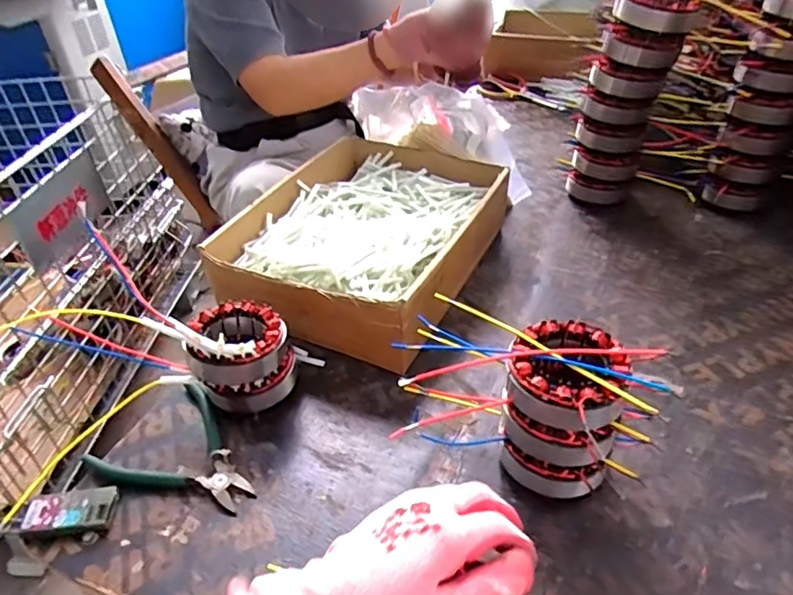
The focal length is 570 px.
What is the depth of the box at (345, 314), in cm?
67.4
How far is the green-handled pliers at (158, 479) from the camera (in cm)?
48.9
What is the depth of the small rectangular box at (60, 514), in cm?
45.7
